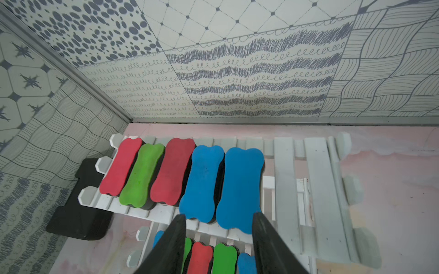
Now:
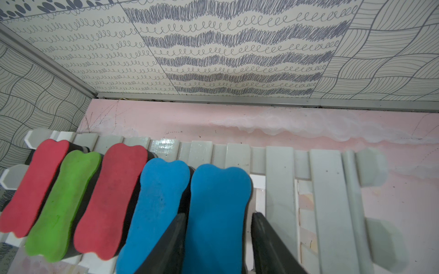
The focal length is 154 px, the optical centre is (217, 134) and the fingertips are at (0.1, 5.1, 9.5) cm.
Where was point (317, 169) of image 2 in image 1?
[309, 149]
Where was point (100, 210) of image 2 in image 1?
[166, 177]
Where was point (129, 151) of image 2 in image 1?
[183, 142]
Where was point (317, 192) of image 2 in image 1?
[309, 164]
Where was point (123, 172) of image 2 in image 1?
[180, 154]
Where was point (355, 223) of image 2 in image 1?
[336, 180]
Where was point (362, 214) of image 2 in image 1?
[341, 175]
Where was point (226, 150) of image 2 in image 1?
[246, 143]
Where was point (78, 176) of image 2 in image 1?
[150, 158]
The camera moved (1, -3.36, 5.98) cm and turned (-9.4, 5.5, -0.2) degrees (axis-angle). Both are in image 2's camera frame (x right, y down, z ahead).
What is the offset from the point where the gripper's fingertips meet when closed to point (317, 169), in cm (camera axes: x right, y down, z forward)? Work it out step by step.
Same point in image 1: (309, 149)
Lens distortion: small
Corrected for the turn = (309, 149) rotated by (9.4, -5.5, 0.2) degrees = (290, 124)
Parallax in y = 124 − 169 = -45 px
Pixels from centre = 124 − 134 = -10 px
Depth = (focal length × move down − pixels from centre × move ahead) ÷ parallax = (154 × (-3.36) − (-10) × 5.98) ÷ (-45) = (-517.44 − (-59.8)) ÷ (-45) = -457.64 ÷ (-45) = 10.2 cm
Right of the camera = (x − centre x) × depth ÷ focal length = (317 − 217) × 10.2 ÷ 154 = 6.6 cm
Down from the camera = (y − centre y) × depth ÷ focal length = (169 − 134) × 10.2 ÷ 154 = 2.3 cm
Offset = (right, down, depth) − fingertips = (6.6, 2.3, 10.2) − (0.1, 5.1, 9.5) = (6.5, -2.8, 0.7) cm
Would closing now pinch that exact spot? no
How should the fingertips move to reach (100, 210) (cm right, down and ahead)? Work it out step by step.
Same point in image 1: (166, 177)
Lens distortion: small
Corrected for the turn = (166, 177) rotated by (9.4, -5.5, 0.2) degrees = (151, 152)
Parallax in y = 152 − 210 = -58 px
Pixels from centre = 152 − 134 = 18 px
Depth = (focal length × move down − pixels from centre × move ahead) ÷ parallax = (154 × (-3.36) − 18 × 5.98) ÷ (-58) = (-517.44 − 107.64) ÷ (-58) = -625.08 ÷ (-58) = 10.8 cm
Right of the camera ≈ -8.2 cm
Down from the camera ≈ 5.0 cm
Offset = (right, down, depth) − fingertips = (-8.2, 5.0, 10.8) − (0.1, 5.1, 9.5) = (-8.3, -0.1, 1.3) cm
Would closing now pinch that exact spot? no
